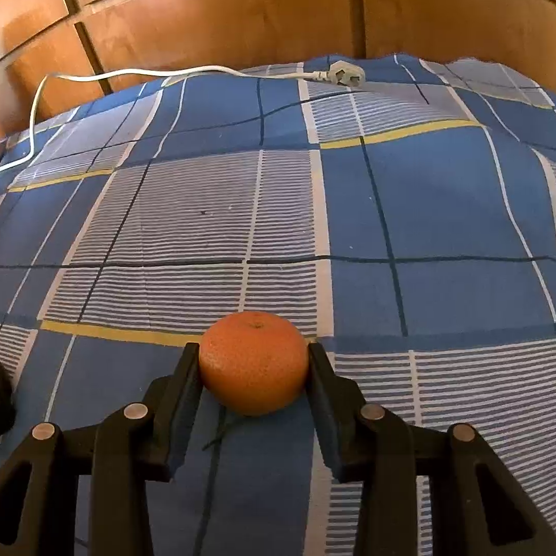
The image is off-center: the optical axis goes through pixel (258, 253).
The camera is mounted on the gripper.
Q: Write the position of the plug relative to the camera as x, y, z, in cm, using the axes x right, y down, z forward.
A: [8.6, -18.3, 25.4]
